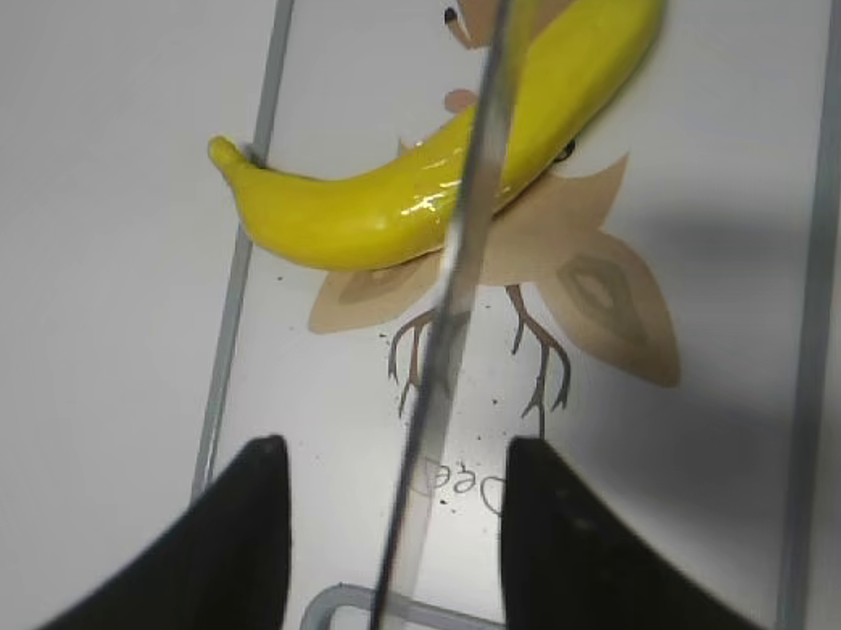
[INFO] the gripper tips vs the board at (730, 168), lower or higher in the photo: lower
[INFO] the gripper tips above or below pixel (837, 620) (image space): above
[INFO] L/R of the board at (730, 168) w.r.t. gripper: right
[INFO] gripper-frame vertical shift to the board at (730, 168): 15 mm up
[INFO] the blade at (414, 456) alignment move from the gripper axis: 10 mm to the right and 88 mm down
